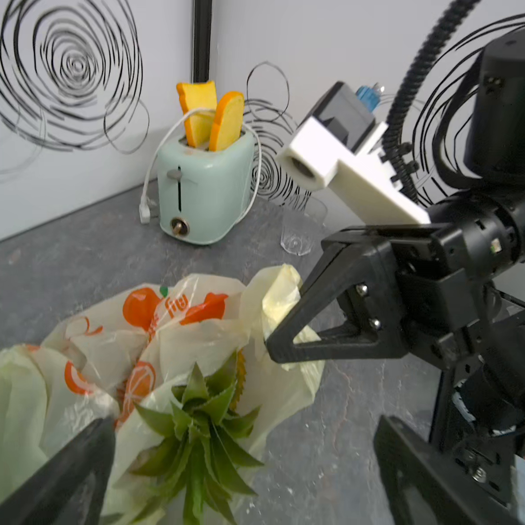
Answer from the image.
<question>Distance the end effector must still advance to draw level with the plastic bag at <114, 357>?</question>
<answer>The plastic bag at <114, 357> is 15.2 cm ahead.</answer>
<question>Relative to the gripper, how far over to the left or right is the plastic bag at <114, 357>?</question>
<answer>12.2 cm left.</answer>
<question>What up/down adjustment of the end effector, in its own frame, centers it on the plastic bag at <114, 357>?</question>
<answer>You'd move 11.5 cm down.</answer>
